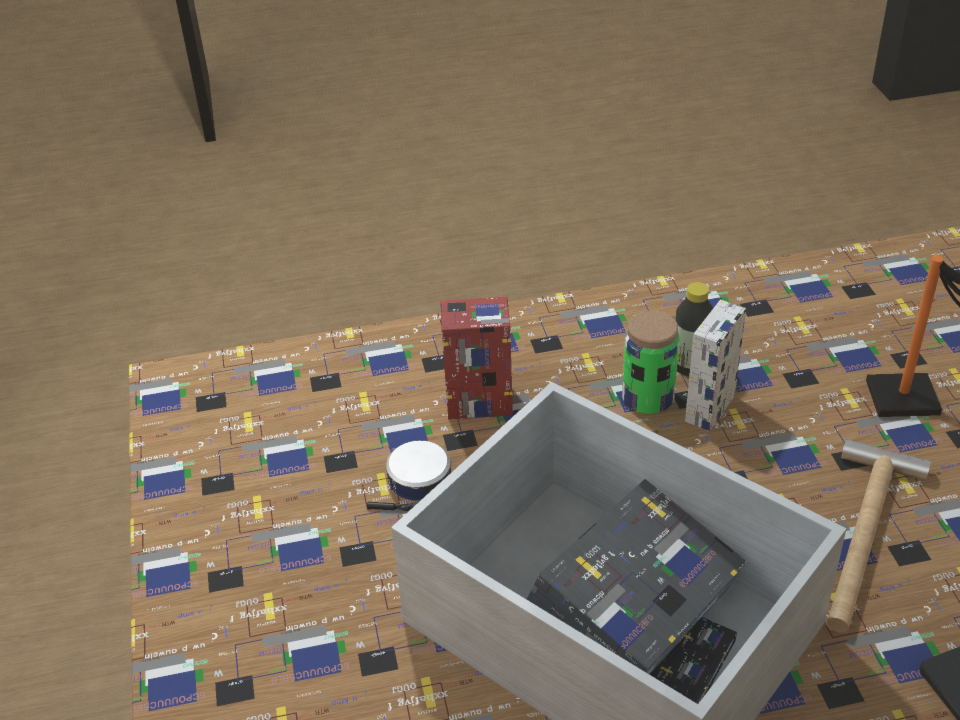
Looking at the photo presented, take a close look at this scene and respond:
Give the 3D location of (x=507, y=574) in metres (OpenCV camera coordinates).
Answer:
(0.034, 0.265, 1.549)

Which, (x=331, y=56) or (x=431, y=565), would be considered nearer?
(x=431, y=565)

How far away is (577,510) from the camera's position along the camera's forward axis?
162.3 cm

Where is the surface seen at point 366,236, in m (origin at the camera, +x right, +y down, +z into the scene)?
(-0.310, -0.337, 3.417)

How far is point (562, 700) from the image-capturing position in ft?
4.45

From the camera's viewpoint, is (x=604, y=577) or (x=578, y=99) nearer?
(x=604, y=577)

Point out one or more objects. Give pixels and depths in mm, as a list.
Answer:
- can (417, 469): 1645 mm

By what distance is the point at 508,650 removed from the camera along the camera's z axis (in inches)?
54.05

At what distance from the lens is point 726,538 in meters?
1.49

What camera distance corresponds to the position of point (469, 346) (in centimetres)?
167.6

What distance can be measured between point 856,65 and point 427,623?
3.12 metres

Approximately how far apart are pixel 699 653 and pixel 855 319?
690 mm

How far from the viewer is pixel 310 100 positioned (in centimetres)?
398.9

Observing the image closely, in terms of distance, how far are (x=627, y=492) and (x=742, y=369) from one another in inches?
13.96

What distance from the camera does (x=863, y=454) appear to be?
1.65m

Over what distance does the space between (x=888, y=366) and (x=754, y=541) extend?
1.603 feet

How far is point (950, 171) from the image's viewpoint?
11.641 ft
